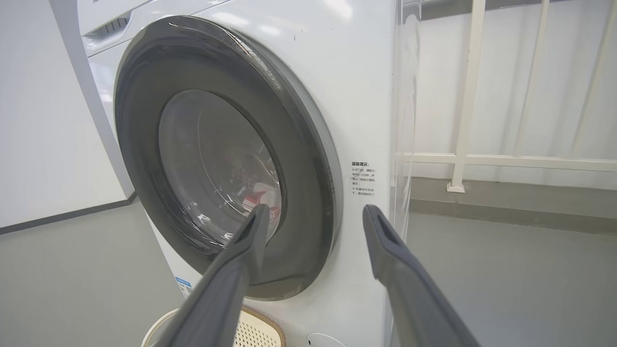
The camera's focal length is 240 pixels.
Range to the white railing seen at column 463, row 159? Give it in centimetres.
About 86.6 centimetres
What's the length of the vector from the surface at column 231, row 57 to the white railing seen at column 463, row 159? Give it in centimetres.
About 90.5 centimetres
Please determine how far apart the surface at column 114, row 273 and the surface at column 137, row 261 are. Give it in centimetres.
About 8.2 centimetres
For this image, determine the depth of the surface at column 137, row 261. Give it in centimetres.
About 89.8 centimetres
Can you tell how far the surface at column 124, row 110 is from the camera? Give it in centimetres.
About 38.6 centimetres
is the surface at column 173, row 200 closer than 92 centimetres to the camera
Yes or no?
Yes
